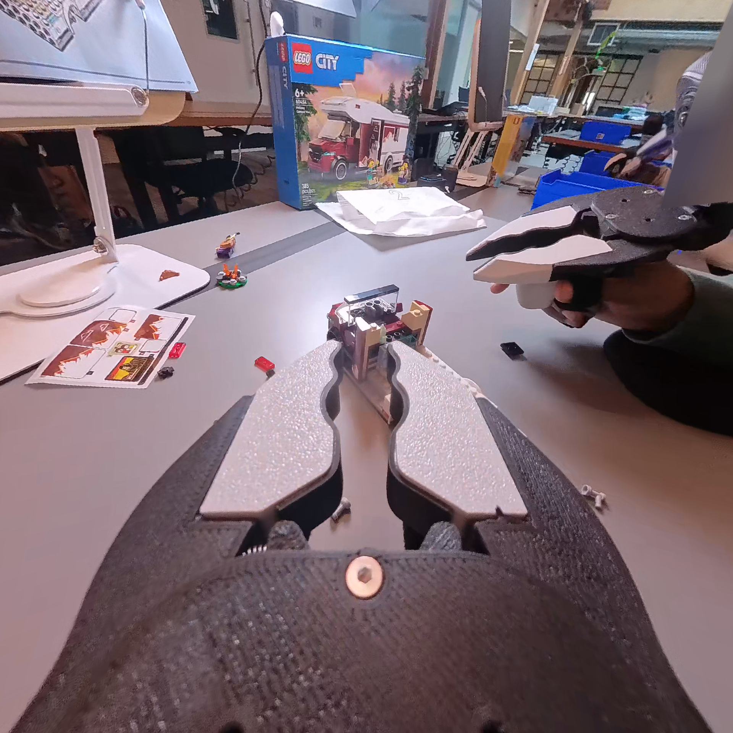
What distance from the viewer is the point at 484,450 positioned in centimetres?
7.7

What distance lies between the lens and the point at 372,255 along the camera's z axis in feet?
1.459

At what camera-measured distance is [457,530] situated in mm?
61

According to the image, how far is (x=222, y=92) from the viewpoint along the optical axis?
12.864 feet

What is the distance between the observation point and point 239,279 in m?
0.349

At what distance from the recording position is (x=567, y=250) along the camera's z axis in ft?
0.750

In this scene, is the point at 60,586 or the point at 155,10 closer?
the point at 60,586

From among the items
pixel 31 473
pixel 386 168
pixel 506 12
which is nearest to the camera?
pixel 31 473

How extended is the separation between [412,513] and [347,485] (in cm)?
12.4

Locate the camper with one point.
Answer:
(376, 325)

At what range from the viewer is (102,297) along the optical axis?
29.6 centimetres

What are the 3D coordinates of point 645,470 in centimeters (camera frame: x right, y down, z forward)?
(19.5, 7.2, 21.4)

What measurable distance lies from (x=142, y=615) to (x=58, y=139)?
1689 mm

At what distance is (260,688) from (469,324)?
33.0 cm

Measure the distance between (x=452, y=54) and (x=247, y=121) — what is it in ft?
17.268

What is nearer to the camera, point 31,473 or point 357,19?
point 31,473

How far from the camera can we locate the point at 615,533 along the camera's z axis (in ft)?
0.592

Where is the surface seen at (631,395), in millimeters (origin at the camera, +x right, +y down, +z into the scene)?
(233, 25, 270)
